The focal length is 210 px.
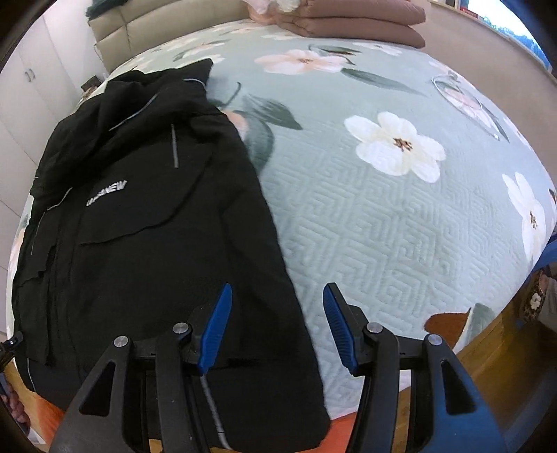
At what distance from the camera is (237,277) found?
6.60 inches

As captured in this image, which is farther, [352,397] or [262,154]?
[262,154]

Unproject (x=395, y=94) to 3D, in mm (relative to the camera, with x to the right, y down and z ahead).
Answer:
(214, -250, 287)

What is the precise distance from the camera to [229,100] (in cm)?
30.3

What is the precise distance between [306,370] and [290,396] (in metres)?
0.02

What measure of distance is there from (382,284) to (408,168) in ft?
0.47

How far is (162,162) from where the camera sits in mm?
216

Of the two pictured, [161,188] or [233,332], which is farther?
[161,188]

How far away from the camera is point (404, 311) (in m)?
0.15

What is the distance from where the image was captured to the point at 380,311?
155 mm

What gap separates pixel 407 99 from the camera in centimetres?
28.2

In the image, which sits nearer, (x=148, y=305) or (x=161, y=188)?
(x=148, y=305)

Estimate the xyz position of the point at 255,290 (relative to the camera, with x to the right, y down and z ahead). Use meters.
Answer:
(-0.018, 0.046, 0.161)

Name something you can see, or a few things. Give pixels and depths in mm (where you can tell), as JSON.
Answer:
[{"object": "bed", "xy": [382, 227], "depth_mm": 184}, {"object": "black jacket", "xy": [149, 243], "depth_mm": 178}, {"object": "pink blanket", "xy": [352, 24]}]

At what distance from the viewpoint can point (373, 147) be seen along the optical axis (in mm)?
225

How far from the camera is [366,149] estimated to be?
0.736 feet

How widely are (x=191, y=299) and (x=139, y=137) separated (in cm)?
23.0

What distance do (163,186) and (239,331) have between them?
165 millimetres
